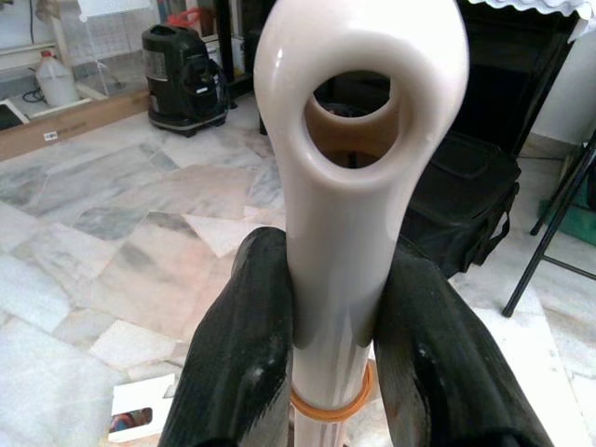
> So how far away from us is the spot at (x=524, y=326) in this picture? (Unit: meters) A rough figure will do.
0.99 m
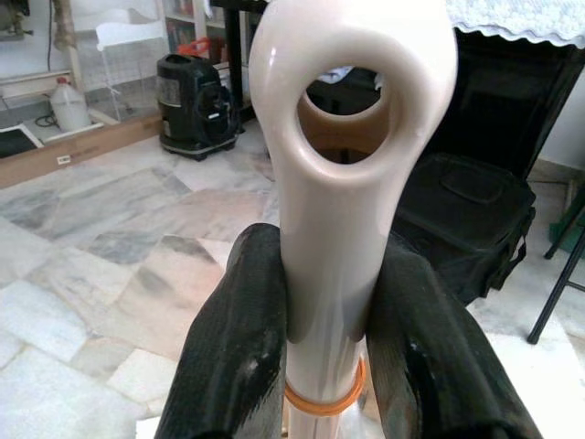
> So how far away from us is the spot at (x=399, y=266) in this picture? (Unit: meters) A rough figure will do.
0.08 m
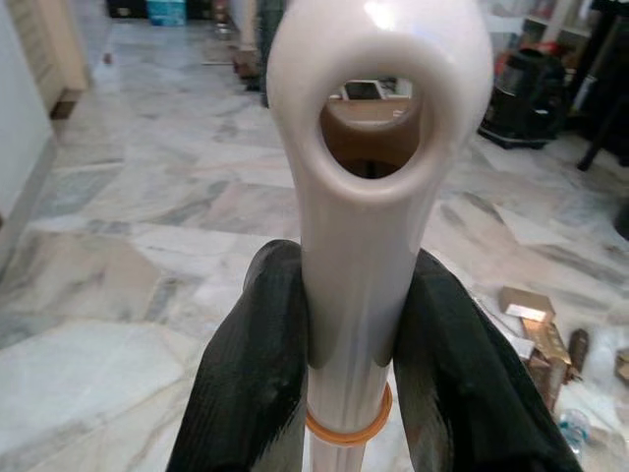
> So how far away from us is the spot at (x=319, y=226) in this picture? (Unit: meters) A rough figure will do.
0.06 m
